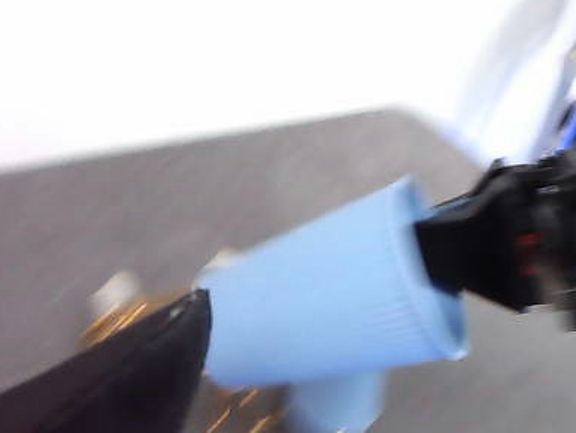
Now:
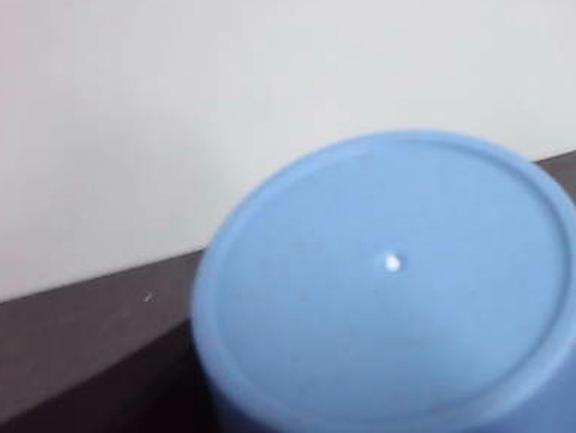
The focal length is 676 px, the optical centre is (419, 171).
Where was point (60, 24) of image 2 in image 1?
out of view
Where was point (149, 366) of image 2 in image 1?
on the gripper
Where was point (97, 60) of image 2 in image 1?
out of view
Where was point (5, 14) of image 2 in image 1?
out of view
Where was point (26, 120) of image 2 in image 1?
out of view
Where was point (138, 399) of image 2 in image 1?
on the gripper
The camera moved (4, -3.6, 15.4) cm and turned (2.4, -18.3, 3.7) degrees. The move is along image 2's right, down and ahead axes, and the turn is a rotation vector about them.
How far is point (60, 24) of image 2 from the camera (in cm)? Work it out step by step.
In image 1: out of view, so can't triangulate
Depth by eye ≈ 59.1 cm
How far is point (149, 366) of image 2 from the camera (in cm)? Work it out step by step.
In image 1: it moves with the camera, so can't triangulate
Depth by eye ≈ 9.8 cm
